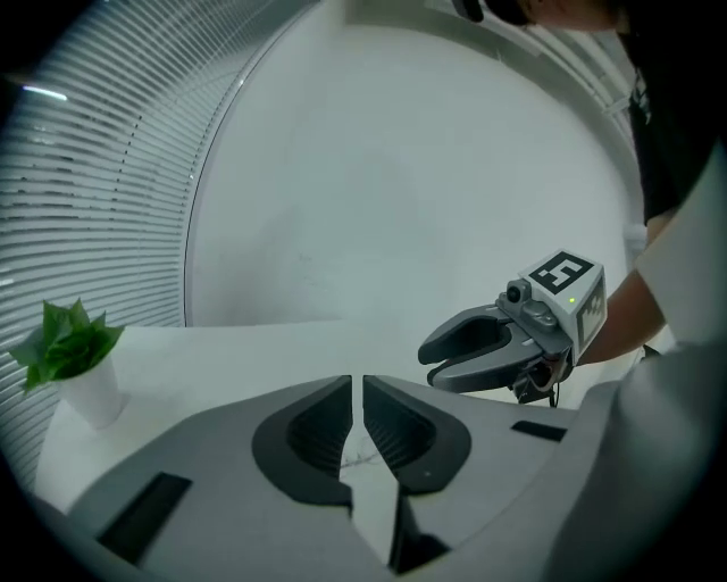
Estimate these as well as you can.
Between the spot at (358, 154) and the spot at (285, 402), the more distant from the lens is the spot at (358, 154).
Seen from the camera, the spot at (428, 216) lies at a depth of 67.3 cm.
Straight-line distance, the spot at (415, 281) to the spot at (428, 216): 28.7 cm.
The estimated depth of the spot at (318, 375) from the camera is 35.7 cm.
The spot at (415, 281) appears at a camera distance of 72.8 cm.
